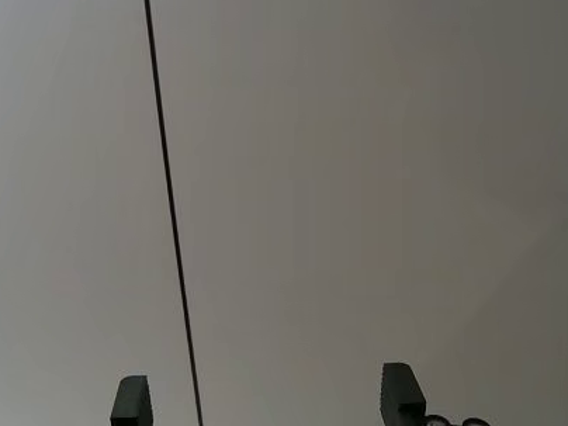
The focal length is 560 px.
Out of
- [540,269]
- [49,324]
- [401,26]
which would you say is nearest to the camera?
[401,26]

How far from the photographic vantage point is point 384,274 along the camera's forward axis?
50.3 centimetres

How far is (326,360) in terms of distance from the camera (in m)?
0.53

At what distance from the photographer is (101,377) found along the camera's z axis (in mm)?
545

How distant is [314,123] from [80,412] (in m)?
0.38

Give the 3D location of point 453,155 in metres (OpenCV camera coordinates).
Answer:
(0.141, -0.047, 0.475)

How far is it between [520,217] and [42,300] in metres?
0.45

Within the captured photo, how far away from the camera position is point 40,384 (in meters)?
0.55

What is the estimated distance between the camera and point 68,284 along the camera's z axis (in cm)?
52.3

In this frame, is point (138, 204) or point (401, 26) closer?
point (401, 26)

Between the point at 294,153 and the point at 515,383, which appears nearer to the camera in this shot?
the point at 294,153

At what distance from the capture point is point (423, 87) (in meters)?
0.46

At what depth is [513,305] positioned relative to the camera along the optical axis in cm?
50.3

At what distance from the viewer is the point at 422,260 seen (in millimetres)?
498

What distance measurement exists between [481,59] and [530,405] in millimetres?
321

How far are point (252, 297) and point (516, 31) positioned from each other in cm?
31.1

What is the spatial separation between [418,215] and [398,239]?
27mm

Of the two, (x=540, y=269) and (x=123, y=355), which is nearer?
(x=540, y=269)

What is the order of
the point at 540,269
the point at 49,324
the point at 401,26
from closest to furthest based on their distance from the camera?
the point at 401,26 → the point at 540,269 → the point at 49,324

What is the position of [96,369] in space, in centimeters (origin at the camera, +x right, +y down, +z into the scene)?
(-19.1, 15.9, 54.3)

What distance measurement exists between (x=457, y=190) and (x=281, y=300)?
0.599 feet

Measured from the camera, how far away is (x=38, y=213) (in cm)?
50.7

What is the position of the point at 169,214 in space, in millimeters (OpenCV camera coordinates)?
(-105, 2, 501)
